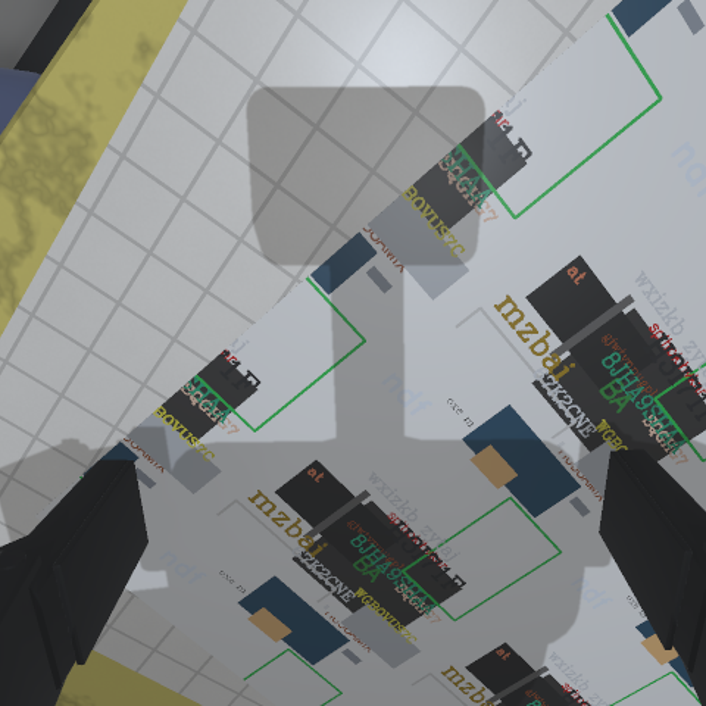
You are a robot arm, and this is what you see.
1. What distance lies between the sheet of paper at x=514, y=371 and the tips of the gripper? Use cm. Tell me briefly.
4.9 cm, roughly.
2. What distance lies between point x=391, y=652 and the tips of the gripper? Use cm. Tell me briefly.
7.8 cm, roughly.
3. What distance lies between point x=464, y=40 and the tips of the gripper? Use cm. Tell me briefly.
10.4 cm, roughly.
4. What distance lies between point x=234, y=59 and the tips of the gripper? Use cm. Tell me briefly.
10.3 cm, roughly.
